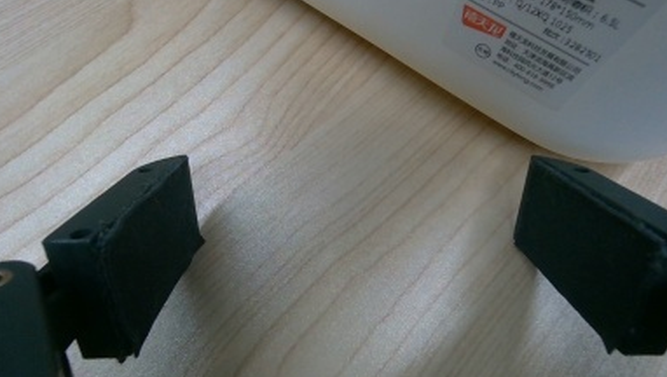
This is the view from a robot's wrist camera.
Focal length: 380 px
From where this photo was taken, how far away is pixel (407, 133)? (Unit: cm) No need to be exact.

11cm

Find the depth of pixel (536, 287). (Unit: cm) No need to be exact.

9cm

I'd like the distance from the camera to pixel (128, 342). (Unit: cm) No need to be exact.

6cm

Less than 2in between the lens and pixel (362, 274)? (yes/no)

no

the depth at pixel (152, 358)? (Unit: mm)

87mm

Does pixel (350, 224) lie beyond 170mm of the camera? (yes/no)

no

